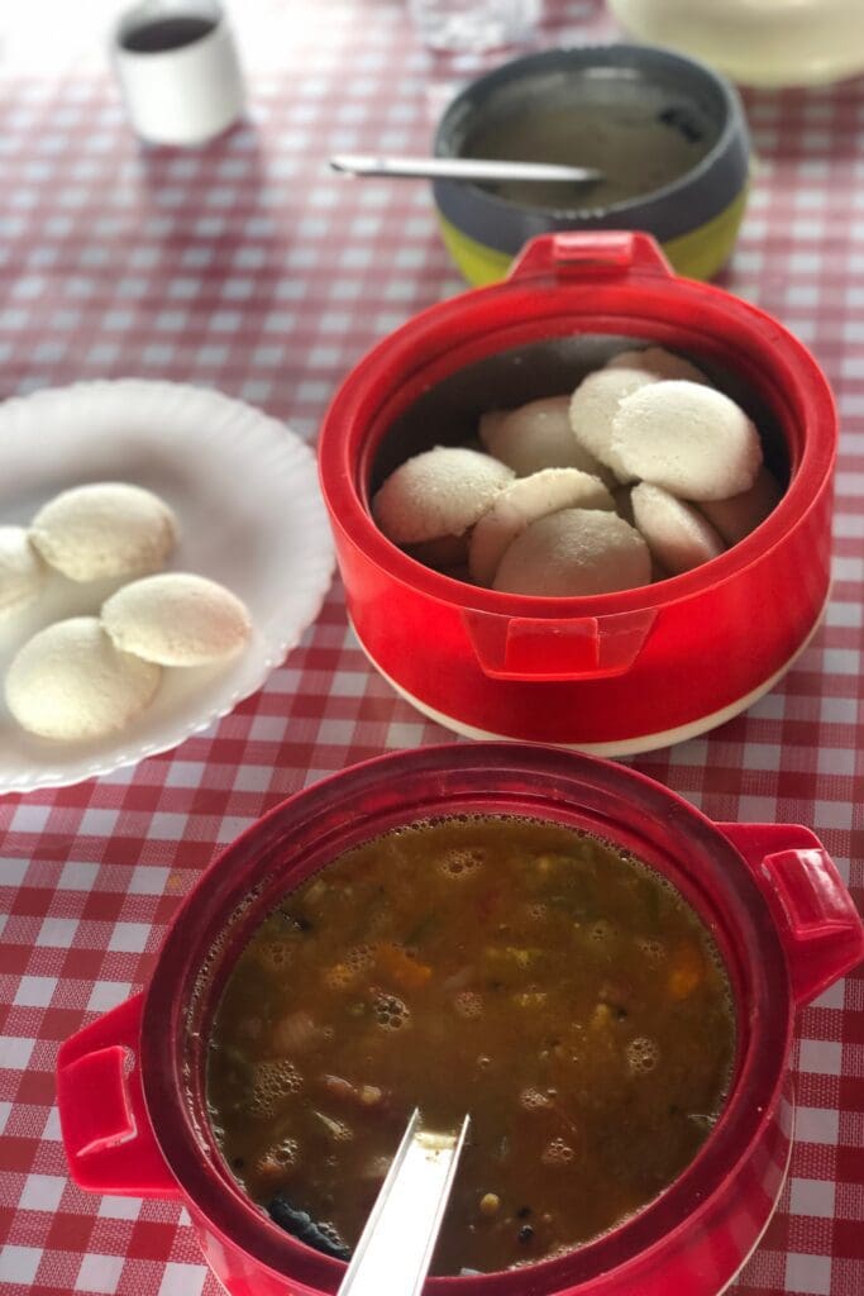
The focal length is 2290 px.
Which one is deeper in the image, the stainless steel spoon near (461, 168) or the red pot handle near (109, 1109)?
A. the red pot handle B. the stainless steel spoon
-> B
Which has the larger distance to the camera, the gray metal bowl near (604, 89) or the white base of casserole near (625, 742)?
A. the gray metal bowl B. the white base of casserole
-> A
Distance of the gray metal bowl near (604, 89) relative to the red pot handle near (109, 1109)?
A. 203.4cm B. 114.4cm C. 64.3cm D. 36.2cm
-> C
